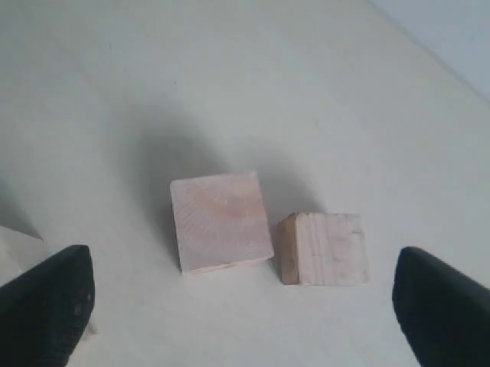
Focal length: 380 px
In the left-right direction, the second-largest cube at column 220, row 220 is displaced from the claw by 1.3 cm to the left.
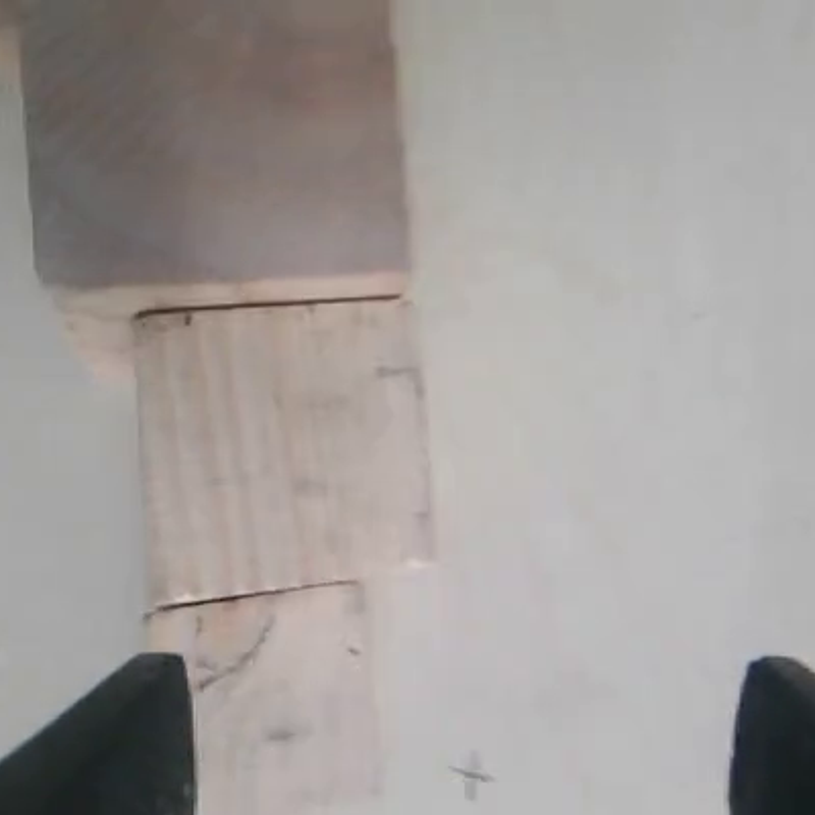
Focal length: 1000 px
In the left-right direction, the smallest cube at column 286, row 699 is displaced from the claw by 2.8 cm to the left.
